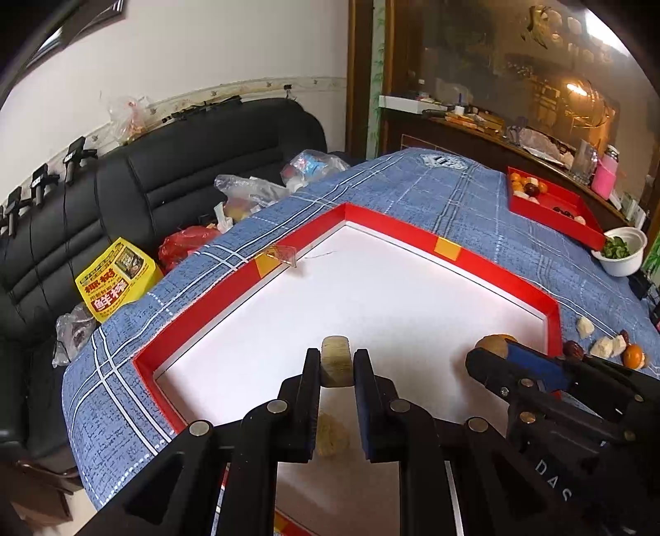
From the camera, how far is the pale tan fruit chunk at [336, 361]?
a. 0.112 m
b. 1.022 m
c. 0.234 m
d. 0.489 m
a
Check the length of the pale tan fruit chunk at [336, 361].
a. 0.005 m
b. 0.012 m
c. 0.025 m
c
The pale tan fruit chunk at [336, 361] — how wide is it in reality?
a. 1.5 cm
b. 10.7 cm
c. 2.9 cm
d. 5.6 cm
a
